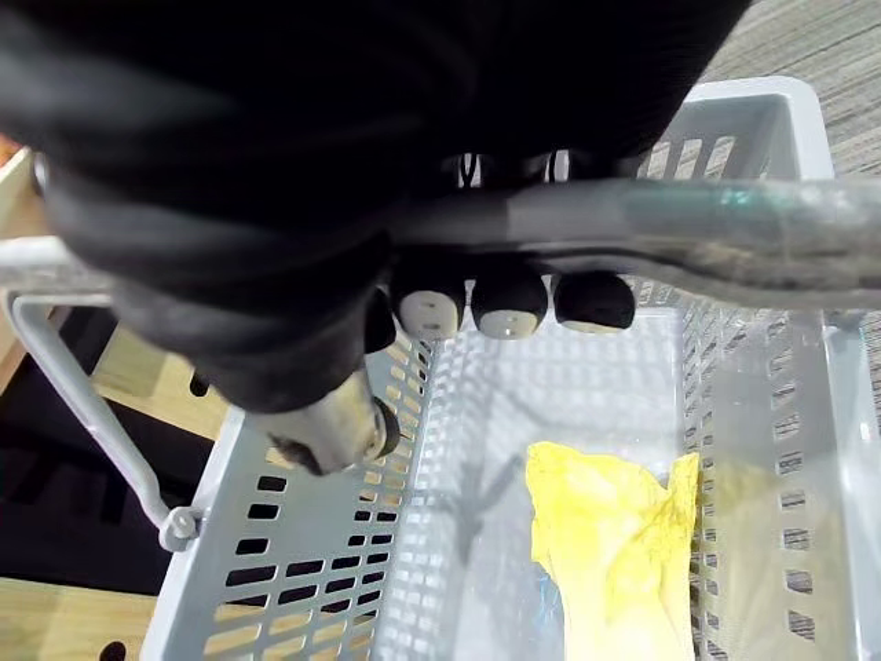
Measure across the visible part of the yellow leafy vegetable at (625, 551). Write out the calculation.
Actual size: about 9.4 cm
Edge pixels: (530, 551), (690, 551)
Apparent size = 690 - 530 = 160 px
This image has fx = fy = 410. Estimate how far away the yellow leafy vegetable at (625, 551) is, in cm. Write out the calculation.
Distance = focal length * actual size / apparent size = 410 * 9.4 / 160 = 24.1 cm
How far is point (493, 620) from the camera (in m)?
0.283
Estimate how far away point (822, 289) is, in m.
0.069
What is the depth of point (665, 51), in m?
0.056
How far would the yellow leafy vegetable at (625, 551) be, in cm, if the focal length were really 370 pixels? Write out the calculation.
Distance = focal length * actual size / apparent size = 370 * 9.4 / 160 = 21.7 cm
